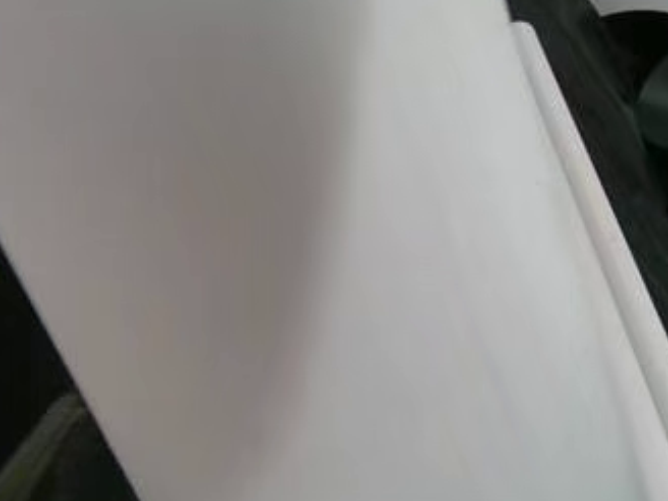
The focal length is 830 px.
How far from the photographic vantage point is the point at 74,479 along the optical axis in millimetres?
69

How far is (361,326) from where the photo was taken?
0.06 m

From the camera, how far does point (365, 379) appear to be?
0.06m

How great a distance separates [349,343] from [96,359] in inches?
0.78

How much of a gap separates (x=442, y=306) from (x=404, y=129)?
13 millimetres

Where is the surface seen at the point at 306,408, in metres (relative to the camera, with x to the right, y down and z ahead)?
(-0.002, 0.012, 0.060)

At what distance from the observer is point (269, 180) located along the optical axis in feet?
0.20

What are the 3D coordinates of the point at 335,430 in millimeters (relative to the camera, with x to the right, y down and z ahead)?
(0, 13, 60)

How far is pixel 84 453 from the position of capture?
0.232ft

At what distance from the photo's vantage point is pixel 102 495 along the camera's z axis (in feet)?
0.23

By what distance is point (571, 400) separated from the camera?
59 millimetres

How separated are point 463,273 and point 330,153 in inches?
0.51

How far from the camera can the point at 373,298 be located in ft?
0.20

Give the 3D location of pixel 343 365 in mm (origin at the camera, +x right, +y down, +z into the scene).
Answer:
(1, 8, 60)

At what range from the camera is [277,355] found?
61 mm
